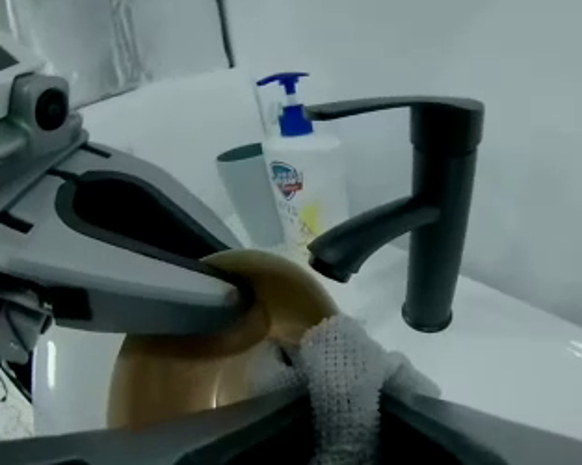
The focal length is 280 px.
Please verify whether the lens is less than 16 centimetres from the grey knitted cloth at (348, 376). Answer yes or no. yes
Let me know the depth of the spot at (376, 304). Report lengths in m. 0.252 metres
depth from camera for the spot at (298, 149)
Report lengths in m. 0.244 metres
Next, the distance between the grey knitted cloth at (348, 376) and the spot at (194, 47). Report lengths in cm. 58.9 centimetres
